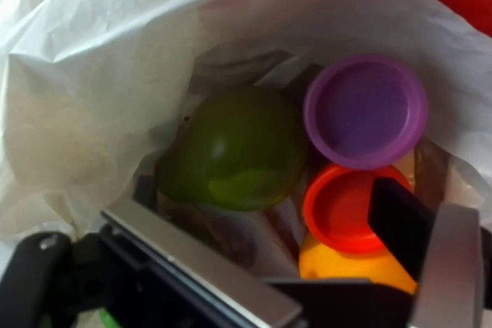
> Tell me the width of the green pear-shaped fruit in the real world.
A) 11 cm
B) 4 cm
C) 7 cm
C
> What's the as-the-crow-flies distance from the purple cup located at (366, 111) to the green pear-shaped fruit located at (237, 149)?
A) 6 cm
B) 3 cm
A
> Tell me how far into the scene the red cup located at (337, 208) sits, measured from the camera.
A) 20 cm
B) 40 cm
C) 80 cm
A
